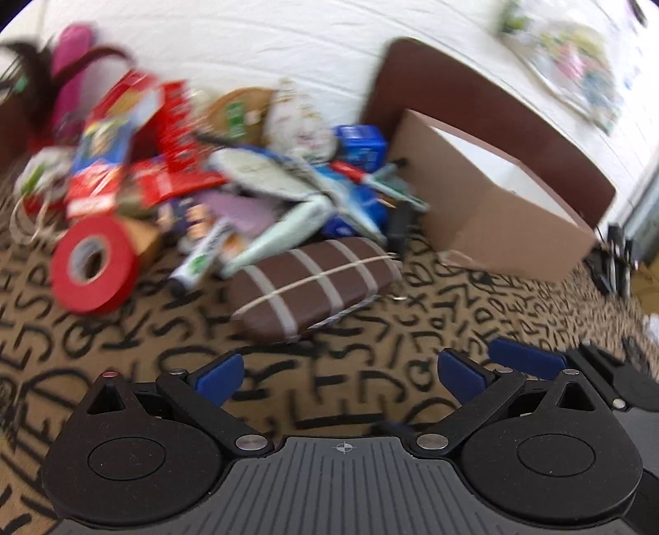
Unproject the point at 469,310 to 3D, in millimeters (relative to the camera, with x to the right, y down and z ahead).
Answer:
(139, 35, 312)

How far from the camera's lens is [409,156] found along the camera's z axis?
0.439 metres

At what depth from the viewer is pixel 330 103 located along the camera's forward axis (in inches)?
18.06

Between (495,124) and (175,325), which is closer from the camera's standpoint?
(175,325)

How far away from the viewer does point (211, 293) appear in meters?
0.217

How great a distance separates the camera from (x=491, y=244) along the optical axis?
1.128 ft

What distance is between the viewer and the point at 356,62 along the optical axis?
413 millimetres

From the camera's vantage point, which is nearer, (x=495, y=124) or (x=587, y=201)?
(x=495, y=124)

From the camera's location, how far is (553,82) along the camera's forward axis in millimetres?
433

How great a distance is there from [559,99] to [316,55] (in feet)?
1.781

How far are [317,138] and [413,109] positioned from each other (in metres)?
0.282

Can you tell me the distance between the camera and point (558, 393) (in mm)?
69

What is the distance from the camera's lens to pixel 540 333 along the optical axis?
329 mm

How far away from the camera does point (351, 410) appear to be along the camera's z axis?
0.622 ft

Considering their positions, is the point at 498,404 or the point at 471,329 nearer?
the point at 498,404

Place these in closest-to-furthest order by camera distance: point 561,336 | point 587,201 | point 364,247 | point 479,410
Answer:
1. point 479,410
2. point 364,247
3. point 561,336
4. point 587,201

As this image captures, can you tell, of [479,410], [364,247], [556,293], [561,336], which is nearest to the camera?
[479,410]

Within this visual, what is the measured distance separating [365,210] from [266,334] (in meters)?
0.175

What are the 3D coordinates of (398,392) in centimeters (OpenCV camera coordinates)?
(4.2, 8.3, 21.3)

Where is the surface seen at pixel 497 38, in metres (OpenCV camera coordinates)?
(0.294, -0.451, 0.385)

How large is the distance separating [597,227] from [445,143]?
86.6 cm

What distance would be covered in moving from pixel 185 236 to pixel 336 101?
0.383 metres

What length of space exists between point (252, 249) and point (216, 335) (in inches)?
2.59
